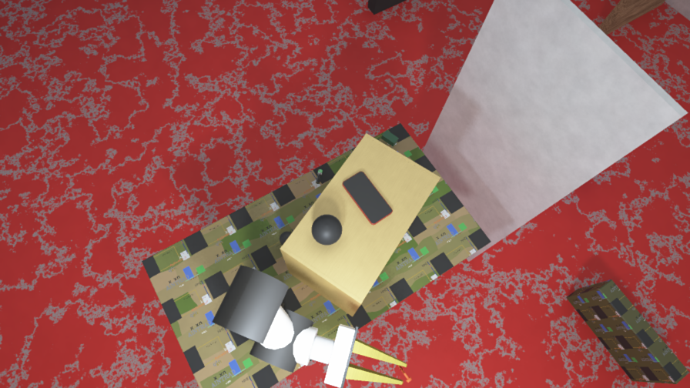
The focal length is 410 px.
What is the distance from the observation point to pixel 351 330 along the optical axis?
891 millimetres

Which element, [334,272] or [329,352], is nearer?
[329,352]

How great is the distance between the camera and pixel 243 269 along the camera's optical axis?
76.5 cm

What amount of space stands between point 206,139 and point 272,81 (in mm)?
543

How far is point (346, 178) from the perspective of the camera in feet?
3.570

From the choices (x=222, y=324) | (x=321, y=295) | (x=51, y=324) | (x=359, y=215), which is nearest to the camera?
(x=222, y=324)

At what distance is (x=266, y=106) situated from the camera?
8.111 feet

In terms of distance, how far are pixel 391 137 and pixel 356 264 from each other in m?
0.609

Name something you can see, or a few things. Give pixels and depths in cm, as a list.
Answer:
- block (390,138): 146.5 cm
- ball (326,229): 95.7 cm
- phone (367,198): 106.2 cm

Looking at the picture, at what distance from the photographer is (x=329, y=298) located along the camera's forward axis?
3.977 feet

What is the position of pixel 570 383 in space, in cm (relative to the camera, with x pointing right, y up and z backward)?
(107.8, -90.8, -197.6)

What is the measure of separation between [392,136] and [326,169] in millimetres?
265

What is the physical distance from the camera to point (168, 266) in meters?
1.283

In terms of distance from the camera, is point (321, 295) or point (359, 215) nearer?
point (359, 215)

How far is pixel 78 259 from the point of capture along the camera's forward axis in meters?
2.082

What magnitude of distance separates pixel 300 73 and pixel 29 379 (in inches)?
82.25

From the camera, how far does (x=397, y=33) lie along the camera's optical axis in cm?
273.3

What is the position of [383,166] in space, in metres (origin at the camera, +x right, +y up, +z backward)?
(0.102, 0.073, -1.107)
